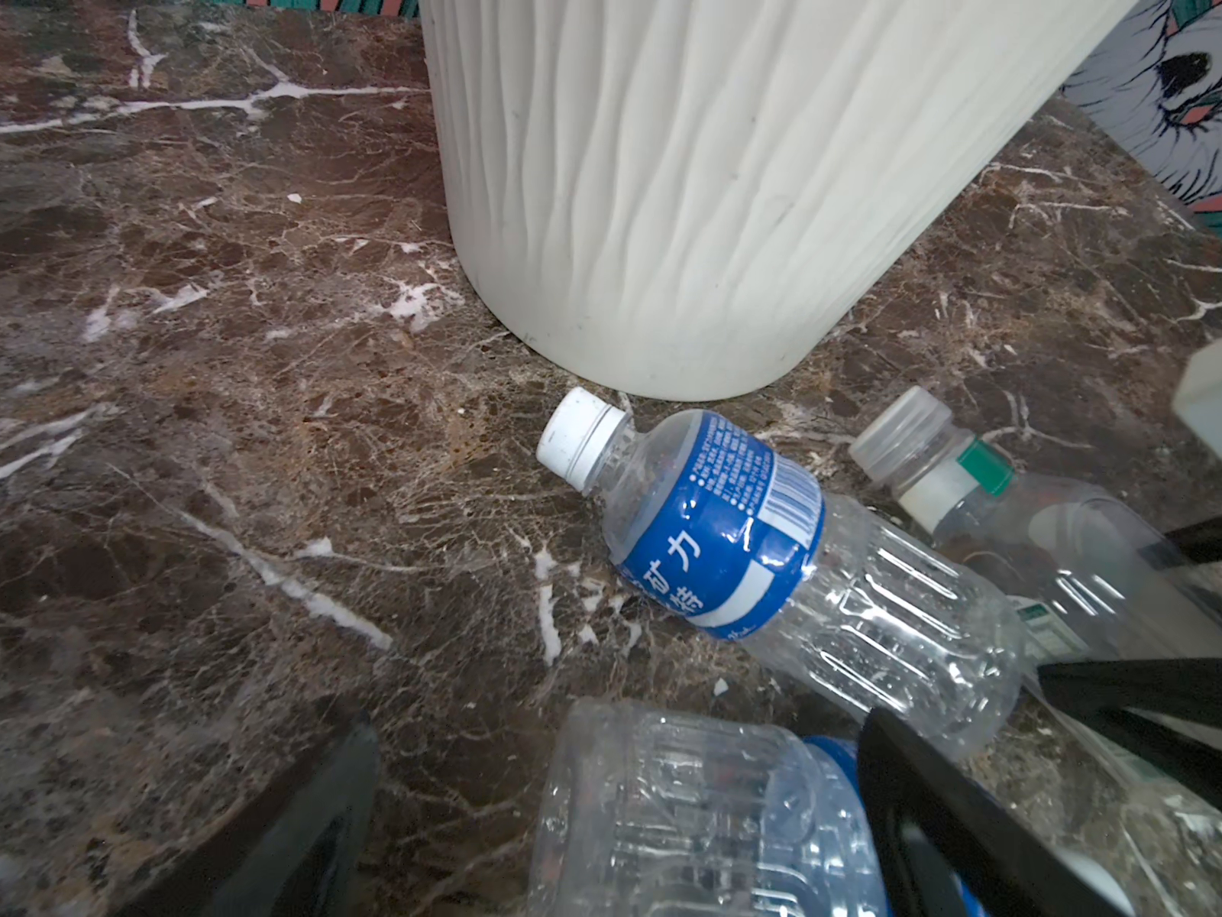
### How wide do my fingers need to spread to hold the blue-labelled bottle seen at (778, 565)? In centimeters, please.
5.1 centimeters, roughly.

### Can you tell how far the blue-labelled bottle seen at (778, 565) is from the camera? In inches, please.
The camera is 5.9 inches from the blue-labelled bottle seen at (778, 565).

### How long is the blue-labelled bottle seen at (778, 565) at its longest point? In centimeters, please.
About 16.0 centimeters.

